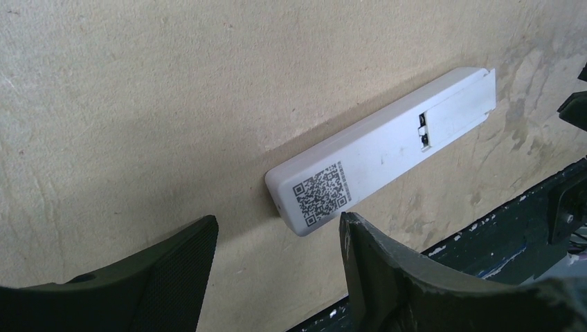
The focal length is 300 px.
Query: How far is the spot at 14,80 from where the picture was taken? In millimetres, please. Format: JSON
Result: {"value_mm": 102}
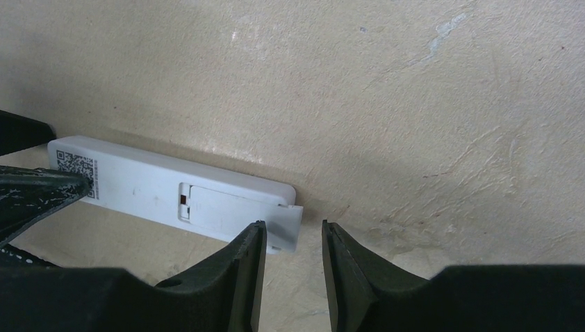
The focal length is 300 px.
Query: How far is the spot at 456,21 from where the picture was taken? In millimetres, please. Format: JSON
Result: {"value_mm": 133}
